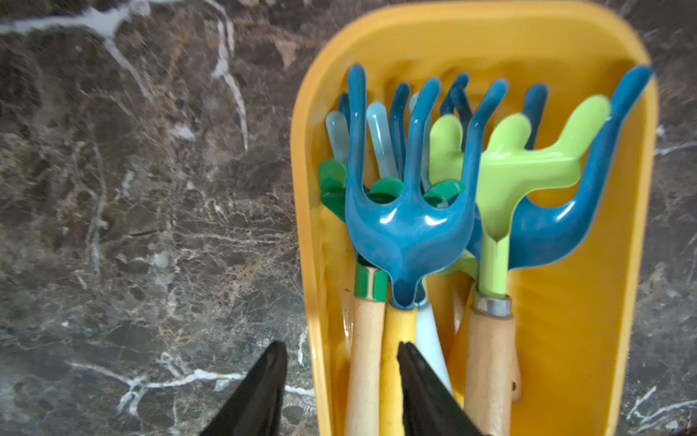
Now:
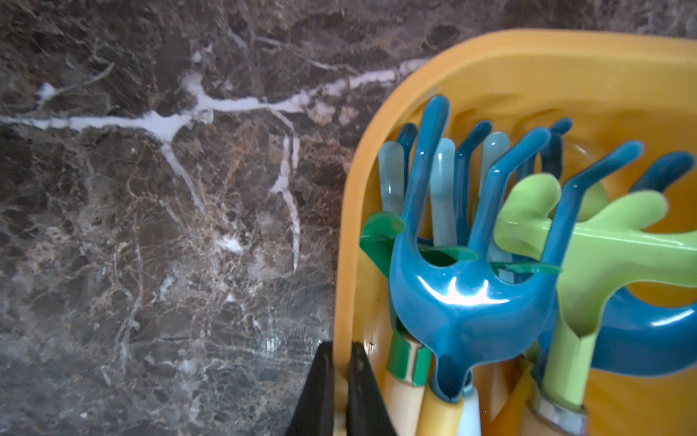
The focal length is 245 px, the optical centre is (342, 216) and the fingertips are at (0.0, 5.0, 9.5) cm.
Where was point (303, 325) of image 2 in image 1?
[262, 205]
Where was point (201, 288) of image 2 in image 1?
[161, 179]
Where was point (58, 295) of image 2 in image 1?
[24, 203]
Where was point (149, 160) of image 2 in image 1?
[94, 56]
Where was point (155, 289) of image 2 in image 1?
[118, 185]
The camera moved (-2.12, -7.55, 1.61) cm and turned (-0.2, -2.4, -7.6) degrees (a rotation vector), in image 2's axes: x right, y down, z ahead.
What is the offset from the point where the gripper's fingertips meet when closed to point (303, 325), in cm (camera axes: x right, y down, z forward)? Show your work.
Same point in image 1: (262, 205)
Lens distortion: small
With the camera's turn undone = (262, 205) rotated by (0.2, 2.4, 7.6) degrees = (275, 195)
Parallax in y = 195 - 325 = -130 px
Pixels from centre = 195 - 216 = -21 px
Depth = (focal length · move down - pixels from centre · move ahead) / parallax = (245 · (-7.55) - (-21) · 1.61) / (-130) = (-1849.75 - (-33.81)) / (-130) = -1815.94 / (-130) = 14.0 cm
Right of the camera ≈ -2.2 cm
Down from the camera ≈ 5.8 cm
Offset = (right, down, depth) - fingertips = (-2.2, 5.8, 14.0) - (0.0, 5.0, 9.5) = (-2.2, 0.8, 4.5) cm
If I closed now, would that point be between the fingertips? no
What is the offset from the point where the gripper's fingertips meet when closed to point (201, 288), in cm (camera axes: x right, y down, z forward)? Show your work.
Same point in image 1: (161, 179)
Lens distortion: small
With the camera's turn undone = (161, 179) rotated by (0.2, 2.4, 7.6) degrees = (183, 157)
Parallax in y = 157 - 288 = -131 px
Pixels from centre = 157 - 216 = -59 px
Depth = (focal length · move down - pixels from centre · move ahead) / parallax = (245 · (-7.55) - (-59) · 1.61) / (-131) = (-1849.75 - (-94.99)) / (-131) = -1754.76 / (-131) = 13.4 cm
Right of the camera ≈ -7.7 cm
Down from the camera ≈ 3.7 cm
Offset = (right, down, depth) - fingertips = (-7.7, 3.7, 13.4) - (0.0, 5.0, 9.5) = (-7.7, -1.3, 3.9) cm
If I closed now, would that point be between the fingertips? no
